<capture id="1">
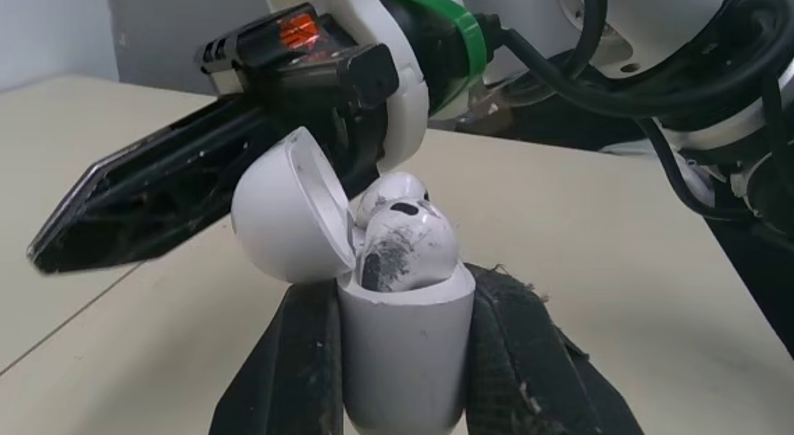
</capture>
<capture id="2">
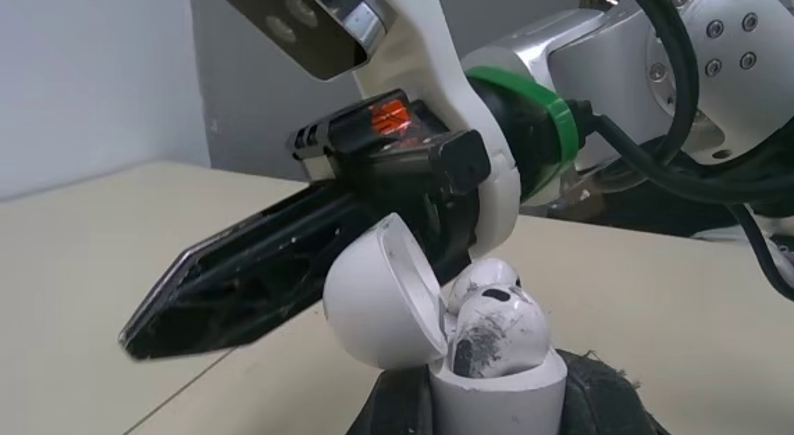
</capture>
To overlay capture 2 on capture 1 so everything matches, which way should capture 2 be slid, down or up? up
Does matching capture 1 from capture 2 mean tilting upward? no
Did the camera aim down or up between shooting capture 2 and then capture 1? down
